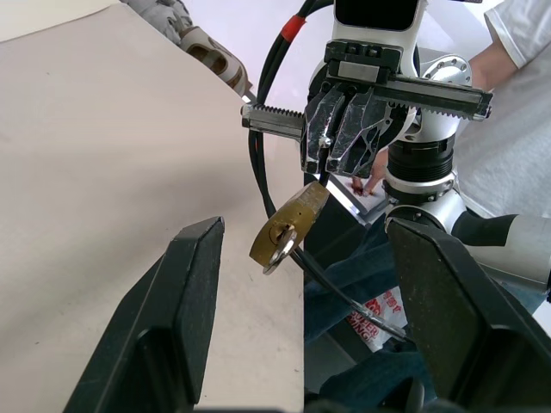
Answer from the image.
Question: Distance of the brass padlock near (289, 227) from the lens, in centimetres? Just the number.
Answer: 10.9

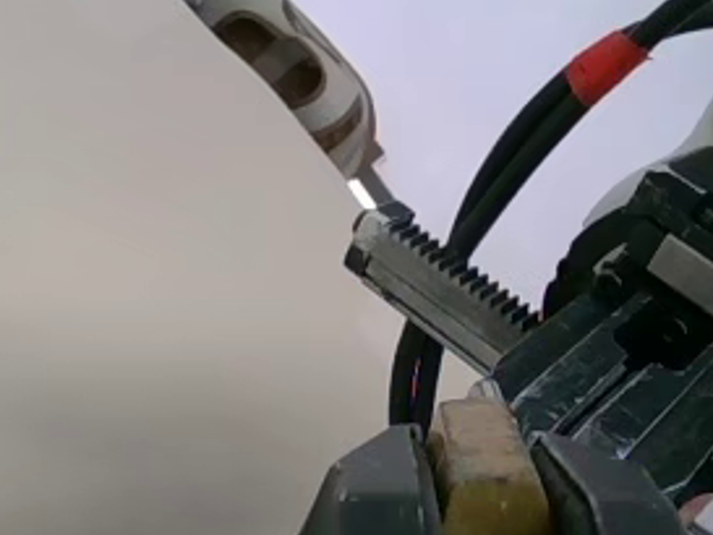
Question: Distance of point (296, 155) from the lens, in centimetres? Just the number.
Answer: 53.7

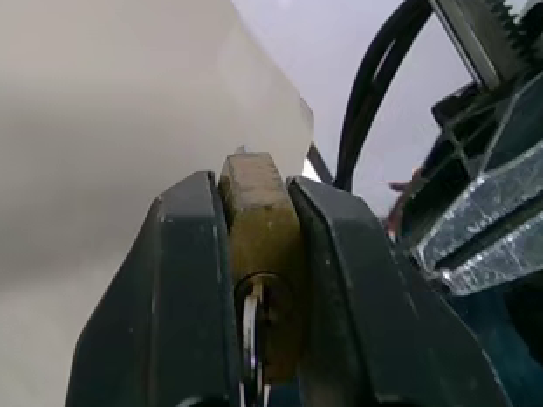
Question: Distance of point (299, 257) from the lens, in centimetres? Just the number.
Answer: 8.7

